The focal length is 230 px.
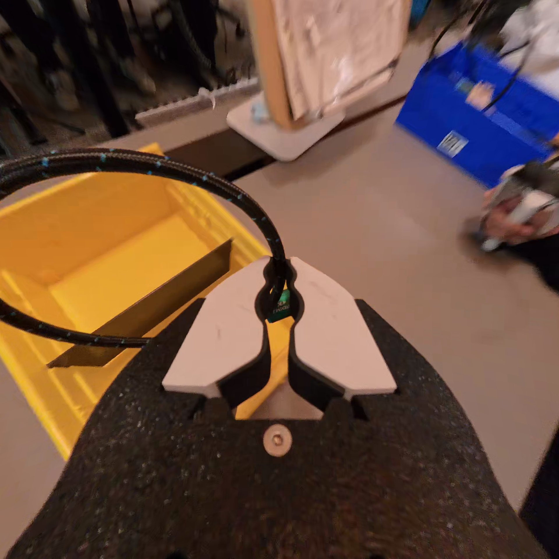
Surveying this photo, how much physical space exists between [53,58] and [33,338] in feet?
6.303

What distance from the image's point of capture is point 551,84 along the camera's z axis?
29.59 inches

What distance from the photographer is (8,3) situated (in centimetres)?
103.0

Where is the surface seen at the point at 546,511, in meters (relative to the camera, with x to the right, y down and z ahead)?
(0.330, 0.287, 0.290)

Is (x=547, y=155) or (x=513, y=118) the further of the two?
(x=513, y=118)

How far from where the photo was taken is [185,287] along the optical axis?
273 mm

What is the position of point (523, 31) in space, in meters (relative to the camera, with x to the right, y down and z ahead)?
(0.932, -0.950, 0.897)

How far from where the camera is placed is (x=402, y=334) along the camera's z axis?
1.115 feet

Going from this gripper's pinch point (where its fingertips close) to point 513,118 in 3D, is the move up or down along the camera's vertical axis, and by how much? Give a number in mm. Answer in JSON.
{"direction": "up", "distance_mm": 355}

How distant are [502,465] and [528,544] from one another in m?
0.387

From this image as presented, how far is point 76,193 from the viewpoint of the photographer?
247mm

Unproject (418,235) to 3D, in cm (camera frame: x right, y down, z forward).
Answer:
(24.7, -7.8, 41.7)

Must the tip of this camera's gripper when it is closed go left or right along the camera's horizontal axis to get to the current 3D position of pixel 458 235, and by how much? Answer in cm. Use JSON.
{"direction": "right", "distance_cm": 33.1}

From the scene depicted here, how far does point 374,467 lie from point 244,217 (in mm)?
368

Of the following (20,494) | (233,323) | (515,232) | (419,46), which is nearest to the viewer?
(233,323)

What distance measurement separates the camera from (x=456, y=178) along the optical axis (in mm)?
495

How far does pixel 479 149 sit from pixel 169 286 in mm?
609

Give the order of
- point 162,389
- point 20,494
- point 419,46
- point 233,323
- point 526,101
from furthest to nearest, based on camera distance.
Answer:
point 419,46
point 526,101
point 20,494
point 233,323
point 162,389

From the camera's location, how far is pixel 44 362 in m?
0.196

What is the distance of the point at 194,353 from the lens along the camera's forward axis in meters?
0.072

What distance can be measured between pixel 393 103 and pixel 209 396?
0.750 meters

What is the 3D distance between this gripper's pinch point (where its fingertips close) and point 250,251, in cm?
12.0

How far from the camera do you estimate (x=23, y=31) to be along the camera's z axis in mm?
1125

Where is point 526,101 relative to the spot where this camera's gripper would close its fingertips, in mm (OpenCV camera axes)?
(535, -375, 364)

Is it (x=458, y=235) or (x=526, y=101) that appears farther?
(x=526, y=101)

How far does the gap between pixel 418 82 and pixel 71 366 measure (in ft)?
2.298

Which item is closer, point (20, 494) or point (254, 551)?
point (254, 551)
